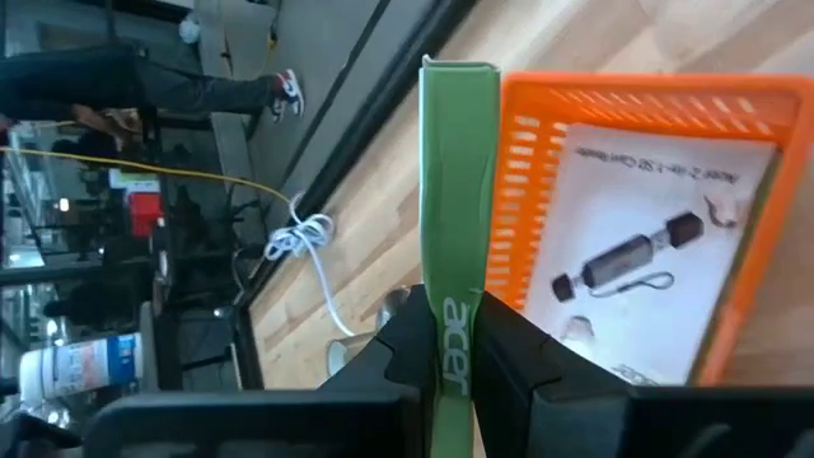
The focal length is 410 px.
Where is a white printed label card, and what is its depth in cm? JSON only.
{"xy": [649, 216], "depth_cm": 17.8}
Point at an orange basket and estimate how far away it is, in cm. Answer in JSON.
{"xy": [739, 107], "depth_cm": 13.0}
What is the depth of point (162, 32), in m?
3.88
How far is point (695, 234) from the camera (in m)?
0.16
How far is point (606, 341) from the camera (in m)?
0.20
